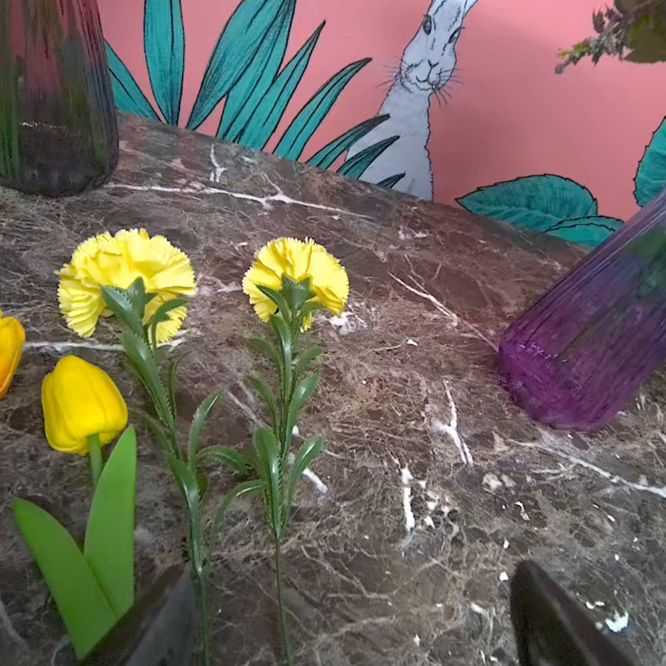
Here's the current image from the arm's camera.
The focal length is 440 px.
Question: After rotating the image 180 degrees, does the yellow carnation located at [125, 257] appear to the left of the purple vase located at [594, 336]?
Answer: no

Question: From the camera's perspective, should a hand pushing the yellow carnation sideways away from the gripper start on its right or left side?
Answer: right

Question: Sliding the purple vase straight sideways out of the frame, which way is the longer trip, left or right?
Answer: left

